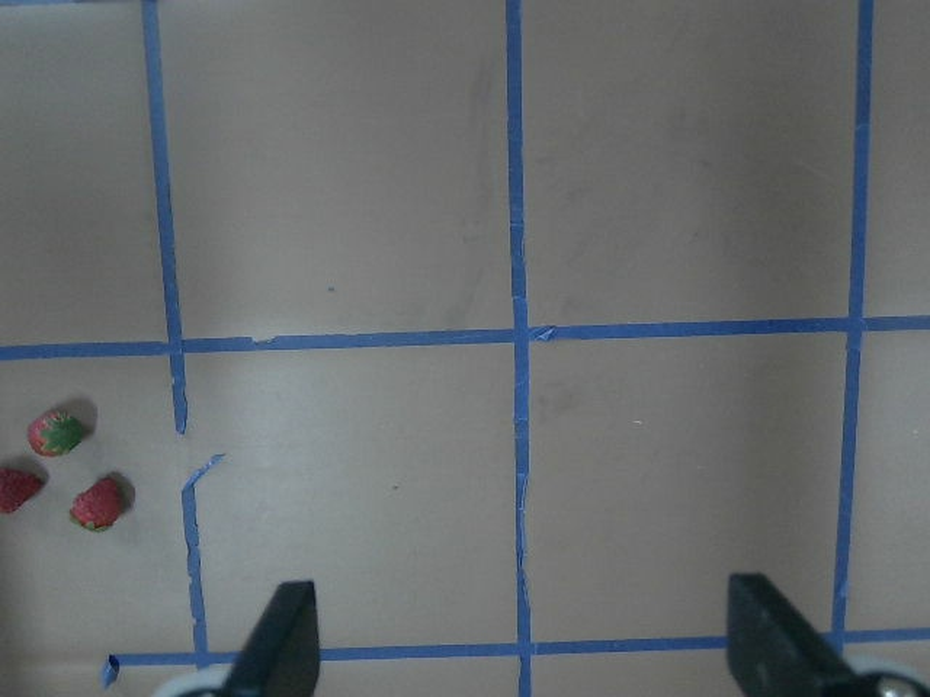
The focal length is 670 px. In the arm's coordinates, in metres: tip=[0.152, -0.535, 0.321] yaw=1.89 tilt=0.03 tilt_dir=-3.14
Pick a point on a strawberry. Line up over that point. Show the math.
Strawberry: at (55, 431)
Where the gripper would land: (485, 398)
Gap right in the image ≈ -0.292 m
Gap up in the image ≈ -0.011 m
Image right, in the arm's axes = (cos(yaw), sin(yaw)) = (cos(1.89), sin(1.89)) = (-0.314, 0.949)
Image up, in the arm's axes = (-sin(yaw), cos(yaw)) = (-0.949, -0.314)
Move = gap right × image right + gap up × image up = -0.292 × (-0.314, 0.949) + (-0.011) × (-0.949, -0.314) = (0.102, -0.274) m
New position = tip + move = (0.152, -0.535) + (0.102, -0.274) = (0.254, -0.809) m
Length of the move = √(0.102² + (-0.274)²) = 0.292 m
Already lined up (within 0.02 m)? 0.292 ≥ 0.02, so no
